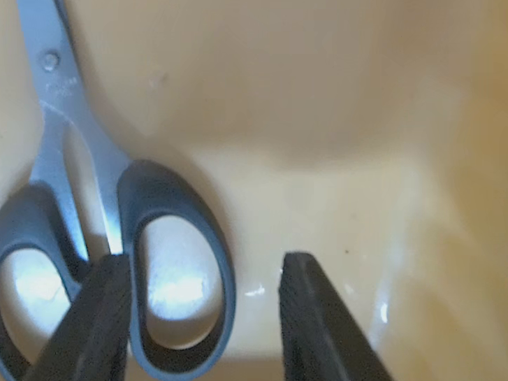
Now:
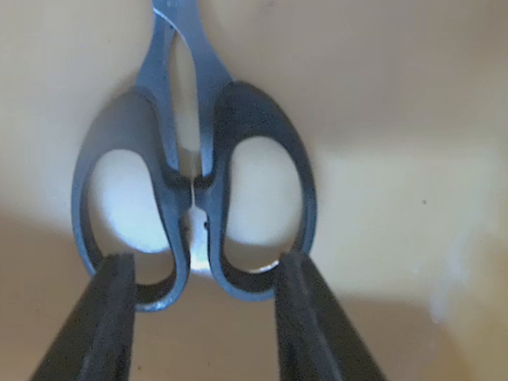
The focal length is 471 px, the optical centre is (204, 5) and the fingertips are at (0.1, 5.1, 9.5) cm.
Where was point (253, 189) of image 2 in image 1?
[167, 267]
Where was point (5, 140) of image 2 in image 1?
out of view
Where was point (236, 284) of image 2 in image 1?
[163, 366]
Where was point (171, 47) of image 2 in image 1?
[64, 135]
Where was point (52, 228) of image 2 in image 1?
out of view
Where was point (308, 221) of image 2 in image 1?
[228, 291]
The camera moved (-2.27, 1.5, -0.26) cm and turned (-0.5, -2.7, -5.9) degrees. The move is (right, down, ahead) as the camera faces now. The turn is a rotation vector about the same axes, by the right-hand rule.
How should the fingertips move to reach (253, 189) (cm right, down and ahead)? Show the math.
Same point in image 1: (167, 267)
Lens distortion: small
Corrected for the turn = (167, 267) rotated by (0.5, 2.7, 5.9) degrees = (163, 257)
Disparity in x = 163 - 253 = -90 px
Pixels from centre = 163 - 204 = -41 px
Depth = (focal length * move right - pixels from centre * move ahead) / disparity = (471 * (-2.27) - (-41) * (-0.26)) / (-90) = (-1069.17 - 10.66) / (-90) = -1079.83 / (-90) = 12.0 cm
Right of the camera ≈ 1.2 cm
Down from the camera ≈ 4.4 cm
Offset = (right, down, depth) - fingertips = (1.2, 4.4, 12.0) - (0.1, 5.1, 9.5) = (1.1, -0.7, 2.5) cm
Would closing now pinch that exact spot? no
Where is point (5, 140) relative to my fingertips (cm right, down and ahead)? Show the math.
Same point in image 1: out of view, so can't triangulate
Depth ≈ 12.3 cm
Right of the camera ≈ -5.2 cm
Down from the camera ≈ 3.3 cm
Offset = (right, down, depth) - fingertips = (-5.2, 3.3, 12.3) - (0.1, 5.1, 9.5) = (-5.3, -1.8, 2.8) cm
Would closing now pinch that exact spot? no
